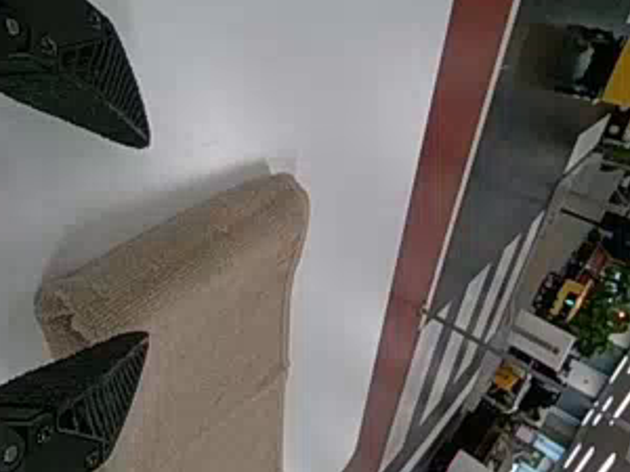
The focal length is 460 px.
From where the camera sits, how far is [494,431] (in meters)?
8.865

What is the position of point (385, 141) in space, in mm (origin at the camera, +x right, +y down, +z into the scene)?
(66, -89, 429)

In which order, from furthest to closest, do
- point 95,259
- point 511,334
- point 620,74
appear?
1. point 511,334
2. point 620,74
3. point 95,259

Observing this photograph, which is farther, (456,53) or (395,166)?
(456,53)

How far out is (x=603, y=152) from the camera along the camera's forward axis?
756.2cm

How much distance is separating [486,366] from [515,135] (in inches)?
208.45

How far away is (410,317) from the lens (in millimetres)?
3567

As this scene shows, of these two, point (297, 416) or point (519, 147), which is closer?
point (297, 416)

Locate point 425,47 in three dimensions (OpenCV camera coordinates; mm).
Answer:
(100, -172, 412)

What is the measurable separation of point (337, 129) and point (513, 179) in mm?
4362

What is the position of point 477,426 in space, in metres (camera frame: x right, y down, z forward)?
(3.227, 3.791, 8.906)

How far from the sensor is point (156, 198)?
10.32 inches

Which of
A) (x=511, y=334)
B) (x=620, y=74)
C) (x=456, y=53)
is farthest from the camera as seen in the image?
(x=511, y=334)

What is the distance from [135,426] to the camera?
28.7cm

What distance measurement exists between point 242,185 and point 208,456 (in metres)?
0.235

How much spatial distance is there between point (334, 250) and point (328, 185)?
80mm

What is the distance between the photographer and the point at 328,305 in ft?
1.576

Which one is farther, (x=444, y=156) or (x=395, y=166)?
(x=444, y=156)

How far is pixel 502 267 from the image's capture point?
218.86 inches

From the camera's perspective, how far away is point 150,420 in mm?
296

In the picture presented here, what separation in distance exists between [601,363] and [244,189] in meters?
15.953

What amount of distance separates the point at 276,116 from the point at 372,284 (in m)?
0.295

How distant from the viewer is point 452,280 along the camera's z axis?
409.8 centimetres
